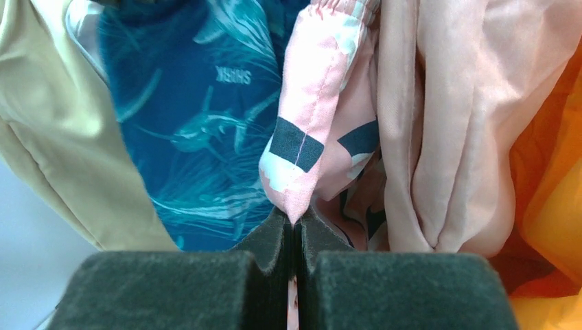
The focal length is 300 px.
Need to know how much deeper the spot at pixel [245, 114] is than the pink patterned shorts @ [312, 117]. [cm] Answer in JSON. Answer: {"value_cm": 5.9}
Is the spot at pixel [372, 28] set back farther from the camera than the spot at pixel [231, 177]? Answer in JSON. Answer: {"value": false}
Taking 20 cm as the threshold, is the spot at pixel [426, 102] beyond it from the camera? Answer in JSON. Answer: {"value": false}
please estimate depth for the spot at pixel [203, 48]
[cm] Answer in JSON. Answer: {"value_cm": 15.8}
How far back from the lens is the spot at pixel [14, 80] (cm)? Answer in JSON. Answer: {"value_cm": 21.6}
